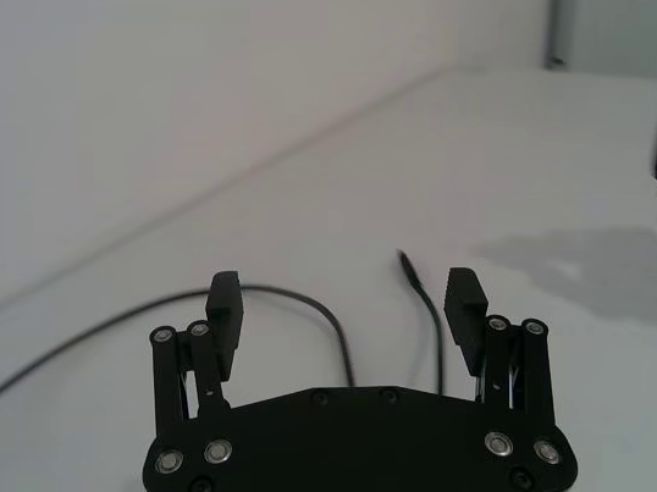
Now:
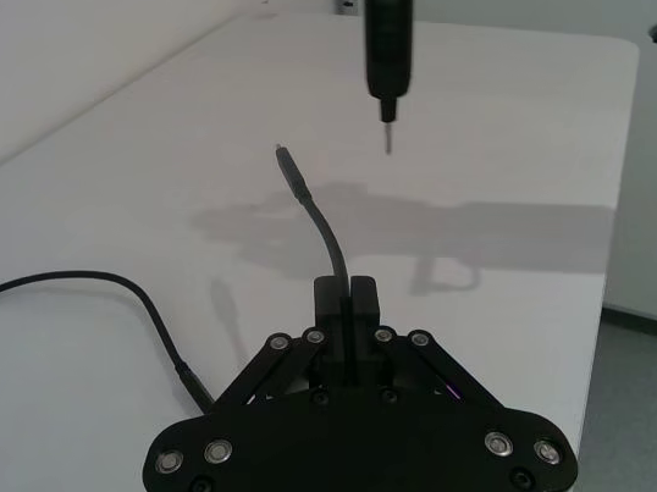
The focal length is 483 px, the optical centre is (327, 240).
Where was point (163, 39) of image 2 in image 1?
[375, 89]
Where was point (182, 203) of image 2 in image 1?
[376, 237]
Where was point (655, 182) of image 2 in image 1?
out of view
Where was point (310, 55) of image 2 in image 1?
[516, 109]
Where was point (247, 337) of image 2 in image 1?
[424, 373]
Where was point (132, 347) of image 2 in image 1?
[317, 359]
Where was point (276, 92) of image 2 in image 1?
[478, 143]
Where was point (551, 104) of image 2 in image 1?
out of view
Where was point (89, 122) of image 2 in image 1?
[303, 157]
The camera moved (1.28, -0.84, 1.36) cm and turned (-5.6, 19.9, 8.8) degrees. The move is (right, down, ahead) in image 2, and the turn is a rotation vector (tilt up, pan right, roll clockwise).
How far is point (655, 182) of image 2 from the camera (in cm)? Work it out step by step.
Match in image 1: out of view, so can't triangulate
Depth ≈ 82.7 cm
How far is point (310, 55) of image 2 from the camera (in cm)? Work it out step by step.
Match in image 1: (516, 109)
Lens distortion: small
Without the rotation = (516, 109) rotated by (5.6, -19.9, -8.8) degrees = (318, 52)
Shift in x = 318 - 310 = 8 px, too small to triangulate
Depth ≈ 59.9 cm
